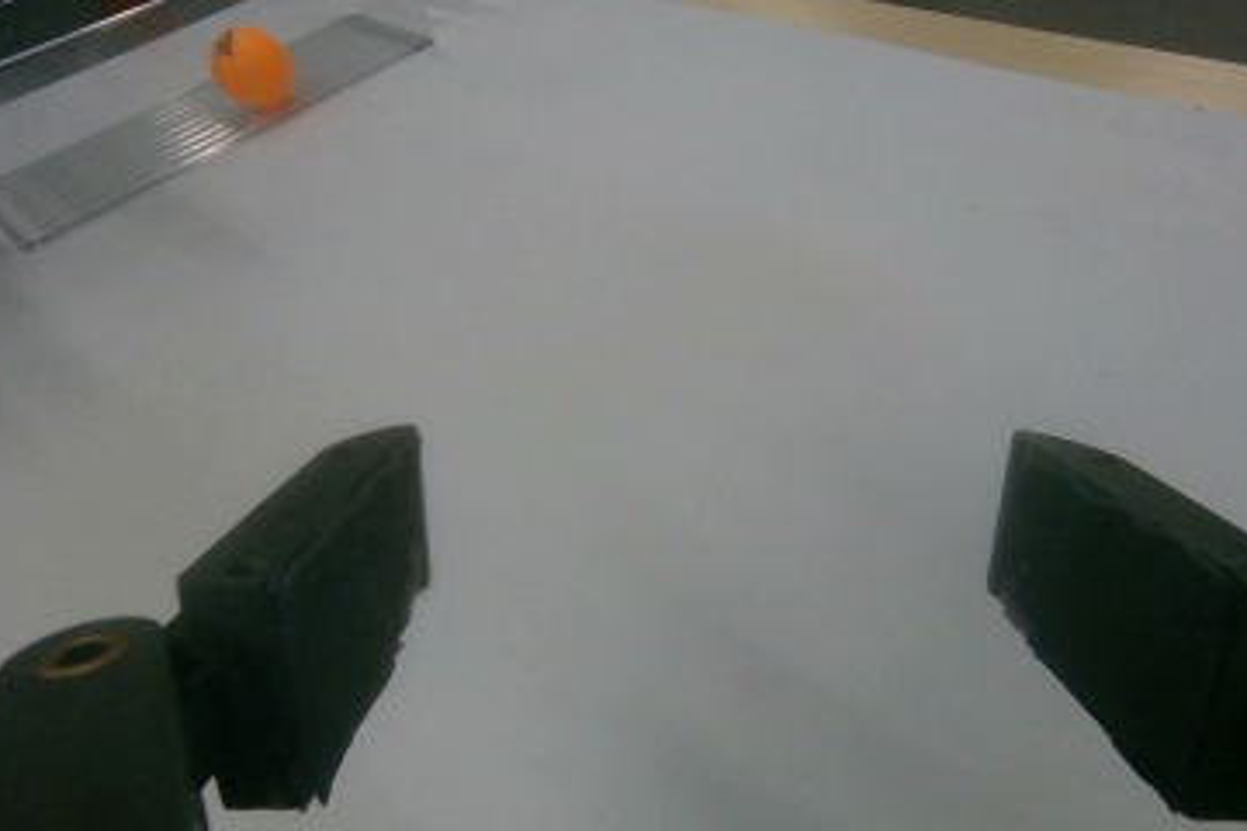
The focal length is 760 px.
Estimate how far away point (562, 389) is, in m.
0.256
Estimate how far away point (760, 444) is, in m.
0.232
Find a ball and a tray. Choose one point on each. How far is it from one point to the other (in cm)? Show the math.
Ball: at (251, 64), depth ≈ 39.5 cm
Tray: at (129, 147), depth ≈ 40.9 cm
Difference in the image plane ≈ 8.4 cm
Depth difference = 40.9 − 39.5 = 1.4 cm
Straight-line distance = √(difference in the image plane² + depth difference²) = √(8.4² + 1.4²) = 8.5 cm
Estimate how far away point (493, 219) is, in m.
0.329
